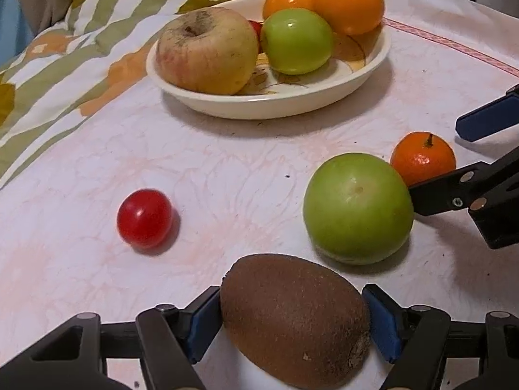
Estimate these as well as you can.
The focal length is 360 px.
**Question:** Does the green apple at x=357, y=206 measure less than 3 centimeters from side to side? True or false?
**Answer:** False

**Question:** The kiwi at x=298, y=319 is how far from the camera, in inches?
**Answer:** About 4.9 inches

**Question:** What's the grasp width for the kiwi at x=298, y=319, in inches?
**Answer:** About 2.5 inches

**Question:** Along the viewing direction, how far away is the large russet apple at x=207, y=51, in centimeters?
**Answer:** About 21.5 centimeters

